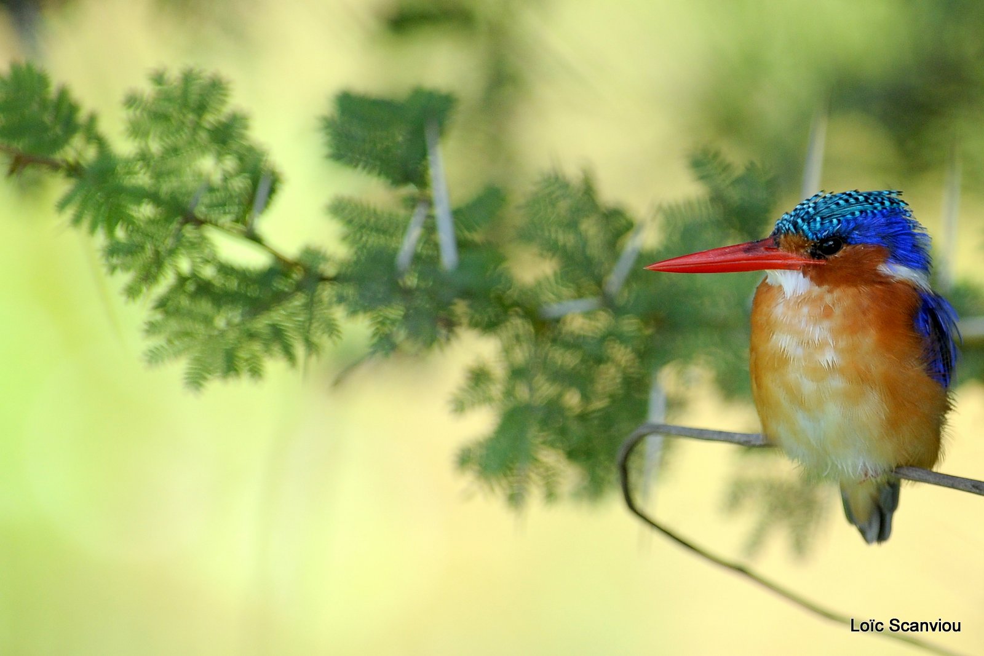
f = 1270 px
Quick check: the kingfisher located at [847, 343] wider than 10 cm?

no

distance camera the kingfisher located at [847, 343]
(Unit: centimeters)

32.8 cm

